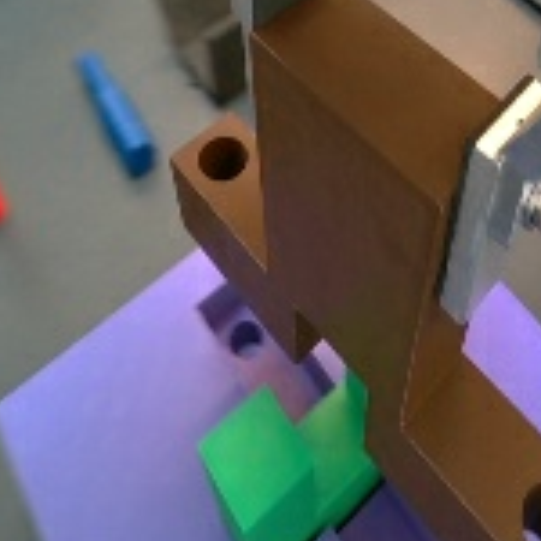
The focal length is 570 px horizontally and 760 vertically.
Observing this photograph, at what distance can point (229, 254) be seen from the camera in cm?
22.7

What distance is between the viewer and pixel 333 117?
5.20 inches

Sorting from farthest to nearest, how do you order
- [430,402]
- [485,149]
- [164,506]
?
[164,506] → [430,402] → [485,149]

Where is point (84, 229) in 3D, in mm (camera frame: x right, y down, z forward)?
(-123, -20, 395)

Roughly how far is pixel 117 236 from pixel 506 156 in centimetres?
32.1

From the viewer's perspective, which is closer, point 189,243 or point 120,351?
point 120,351

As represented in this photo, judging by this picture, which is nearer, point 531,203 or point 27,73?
point 531,203

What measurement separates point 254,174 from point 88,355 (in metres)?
0.12

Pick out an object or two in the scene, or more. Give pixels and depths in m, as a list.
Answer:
- green block (279,474): 0.193 m

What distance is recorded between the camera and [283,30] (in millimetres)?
146

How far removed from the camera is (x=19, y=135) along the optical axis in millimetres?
441

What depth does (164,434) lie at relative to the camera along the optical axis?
0.26 m

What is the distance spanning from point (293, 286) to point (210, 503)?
0.320 ft

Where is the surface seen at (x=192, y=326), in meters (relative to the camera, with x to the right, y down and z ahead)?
(-0.038, 0.021, 0.288)

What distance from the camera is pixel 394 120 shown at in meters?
0.13

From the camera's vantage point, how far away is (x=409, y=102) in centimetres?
13.1

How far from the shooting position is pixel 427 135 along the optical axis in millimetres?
125

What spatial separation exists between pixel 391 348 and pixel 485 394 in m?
0.04
